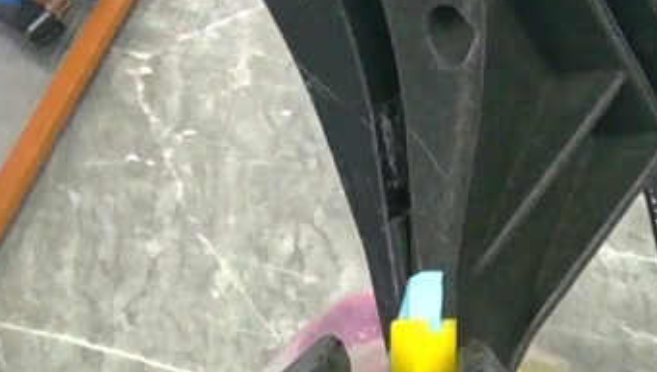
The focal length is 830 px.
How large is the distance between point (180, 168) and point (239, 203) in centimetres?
5.4

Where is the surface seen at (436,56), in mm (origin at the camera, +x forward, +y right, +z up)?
(134, 18, 20)

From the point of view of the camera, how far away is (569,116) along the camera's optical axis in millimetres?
156

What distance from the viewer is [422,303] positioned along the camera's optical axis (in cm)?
14.0

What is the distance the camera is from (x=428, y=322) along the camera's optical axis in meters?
0.139

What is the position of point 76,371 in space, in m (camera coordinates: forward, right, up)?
(0.485, -0.141, -0.106)

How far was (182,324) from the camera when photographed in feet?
1.583

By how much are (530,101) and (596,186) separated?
27mm

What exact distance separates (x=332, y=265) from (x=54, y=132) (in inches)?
8.78

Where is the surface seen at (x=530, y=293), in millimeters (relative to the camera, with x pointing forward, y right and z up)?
(162, 41, -22)

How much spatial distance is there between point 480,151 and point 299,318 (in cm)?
33.2

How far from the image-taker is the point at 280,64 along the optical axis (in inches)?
22.91

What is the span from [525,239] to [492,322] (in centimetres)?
1.8

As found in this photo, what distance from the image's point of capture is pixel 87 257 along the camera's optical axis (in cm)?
53.0

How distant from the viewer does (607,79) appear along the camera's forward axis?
0.153 meters

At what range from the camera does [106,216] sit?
0.546 m

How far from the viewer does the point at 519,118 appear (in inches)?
6.02
